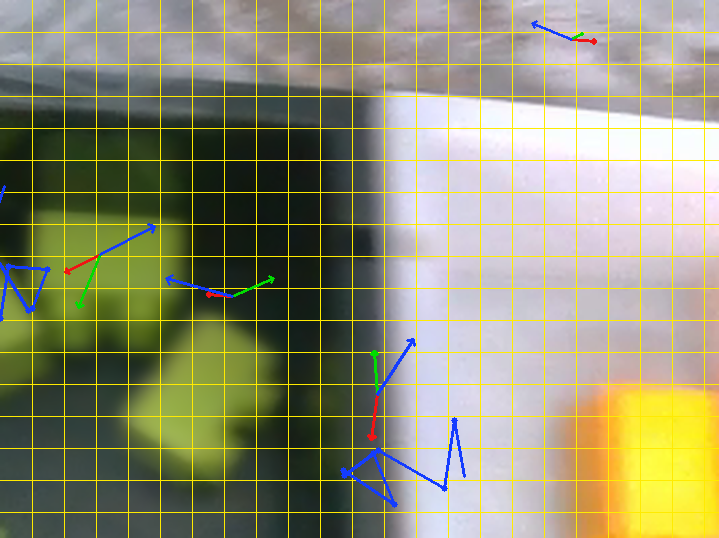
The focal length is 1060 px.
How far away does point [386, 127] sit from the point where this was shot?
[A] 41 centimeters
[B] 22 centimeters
B
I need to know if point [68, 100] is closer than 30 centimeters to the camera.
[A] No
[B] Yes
B
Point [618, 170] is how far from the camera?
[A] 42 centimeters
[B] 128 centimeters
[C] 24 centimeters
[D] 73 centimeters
C
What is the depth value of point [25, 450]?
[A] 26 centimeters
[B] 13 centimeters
A
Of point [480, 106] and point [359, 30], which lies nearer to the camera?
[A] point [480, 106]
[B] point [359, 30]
A
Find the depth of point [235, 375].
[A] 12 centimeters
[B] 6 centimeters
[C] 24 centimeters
C
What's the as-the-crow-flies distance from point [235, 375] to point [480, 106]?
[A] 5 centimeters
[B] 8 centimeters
B
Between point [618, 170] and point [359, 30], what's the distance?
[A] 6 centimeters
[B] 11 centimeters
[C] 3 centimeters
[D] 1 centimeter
B
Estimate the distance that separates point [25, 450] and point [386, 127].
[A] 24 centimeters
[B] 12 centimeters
B
